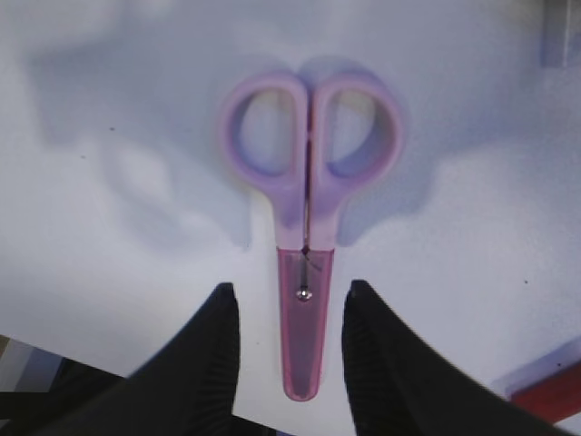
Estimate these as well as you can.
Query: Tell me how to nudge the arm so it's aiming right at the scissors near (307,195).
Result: right 0.7 cm / up 1.7 cm
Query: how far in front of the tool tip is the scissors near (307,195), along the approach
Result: about 2.8 cm
